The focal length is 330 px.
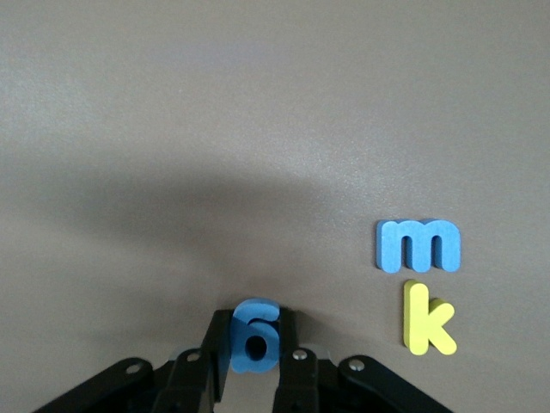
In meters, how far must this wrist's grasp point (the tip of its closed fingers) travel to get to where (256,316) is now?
0.02

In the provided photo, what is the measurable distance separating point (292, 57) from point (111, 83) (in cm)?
8.3

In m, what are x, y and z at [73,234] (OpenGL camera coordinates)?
(-0.094, -0.012, -0.152)

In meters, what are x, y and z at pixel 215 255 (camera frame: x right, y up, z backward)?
(-0.028, -0.022, -0.154)

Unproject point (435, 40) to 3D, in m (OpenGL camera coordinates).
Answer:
(0.073, 0.077, -0.152)

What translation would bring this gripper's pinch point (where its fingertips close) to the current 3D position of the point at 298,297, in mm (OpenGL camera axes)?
(21, 18, 8)

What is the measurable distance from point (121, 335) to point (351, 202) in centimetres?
12.4

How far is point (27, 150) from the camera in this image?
0.493 feet

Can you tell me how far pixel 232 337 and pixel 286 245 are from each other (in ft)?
0.15

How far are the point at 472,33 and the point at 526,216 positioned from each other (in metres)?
0.09

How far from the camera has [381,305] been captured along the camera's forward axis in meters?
0.16

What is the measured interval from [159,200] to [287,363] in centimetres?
9.0

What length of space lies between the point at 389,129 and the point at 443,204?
0.142ft

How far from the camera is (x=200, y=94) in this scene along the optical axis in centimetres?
15.1

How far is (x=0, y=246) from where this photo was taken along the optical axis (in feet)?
0.50

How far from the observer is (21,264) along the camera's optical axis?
0.499 ft

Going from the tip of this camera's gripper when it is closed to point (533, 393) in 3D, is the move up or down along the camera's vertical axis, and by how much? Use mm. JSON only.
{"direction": "down", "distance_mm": 29}

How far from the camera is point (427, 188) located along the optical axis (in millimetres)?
155

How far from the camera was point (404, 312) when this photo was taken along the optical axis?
155 mm

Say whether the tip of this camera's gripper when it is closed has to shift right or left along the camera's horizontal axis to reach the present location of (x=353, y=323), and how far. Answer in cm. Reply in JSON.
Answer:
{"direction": "right", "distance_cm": 4.7}

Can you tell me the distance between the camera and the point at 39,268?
15.2 cm

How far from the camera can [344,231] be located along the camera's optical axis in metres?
0.15
